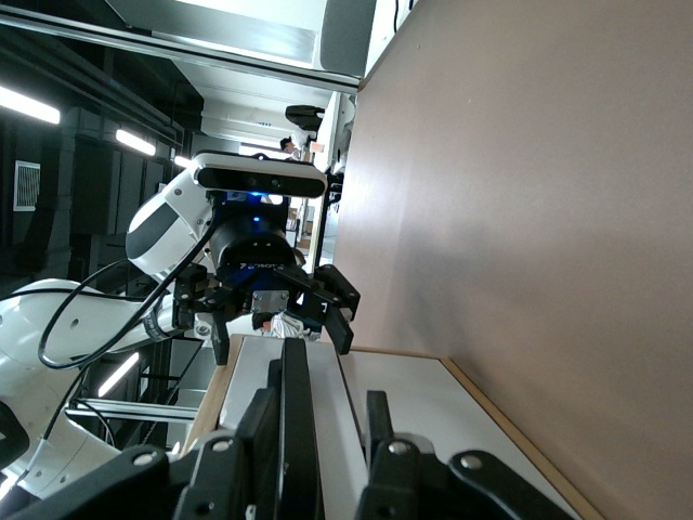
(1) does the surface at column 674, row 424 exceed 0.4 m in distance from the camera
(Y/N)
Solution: N
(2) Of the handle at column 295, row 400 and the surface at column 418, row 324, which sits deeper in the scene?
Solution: surface at column 418, row 324
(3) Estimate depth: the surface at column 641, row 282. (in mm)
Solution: 202
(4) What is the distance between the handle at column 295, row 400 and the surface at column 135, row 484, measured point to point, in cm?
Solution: 9.2
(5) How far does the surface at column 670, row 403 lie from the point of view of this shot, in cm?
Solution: 17.8
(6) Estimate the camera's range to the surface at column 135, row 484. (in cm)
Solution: 10.0
